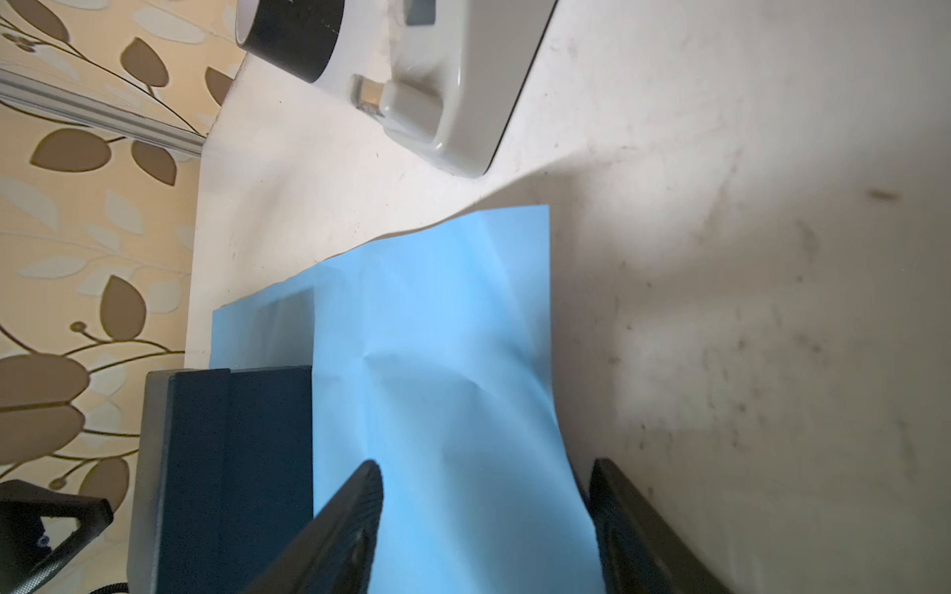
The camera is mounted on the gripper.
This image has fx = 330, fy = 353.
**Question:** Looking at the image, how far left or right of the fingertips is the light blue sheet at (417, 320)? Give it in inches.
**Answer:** 1.1 inches to the left

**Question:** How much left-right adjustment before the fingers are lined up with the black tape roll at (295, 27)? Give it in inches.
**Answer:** 5.3 inches to the left

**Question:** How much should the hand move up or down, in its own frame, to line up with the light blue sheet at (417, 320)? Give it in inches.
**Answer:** 0.4 inches up

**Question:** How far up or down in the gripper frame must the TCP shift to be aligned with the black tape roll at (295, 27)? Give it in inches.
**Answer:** 5.4 inches up

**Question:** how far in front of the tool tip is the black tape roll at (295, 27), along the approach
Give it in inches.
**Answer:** About 9.0 inches

